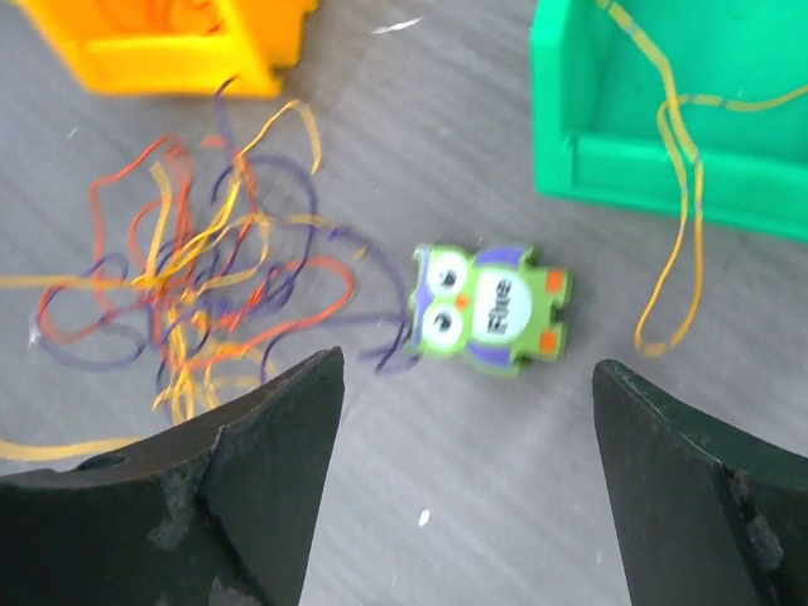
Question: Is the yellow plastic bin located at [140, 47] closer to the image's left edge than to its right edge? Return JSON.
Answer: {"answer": "yes"}

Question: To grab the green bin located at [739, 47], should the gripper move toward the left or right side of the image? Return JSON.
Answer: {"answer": "right"}

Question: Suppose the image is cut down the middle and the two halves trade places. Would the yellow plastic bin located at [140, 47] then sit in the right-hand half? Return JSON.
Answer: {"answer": "yes"}

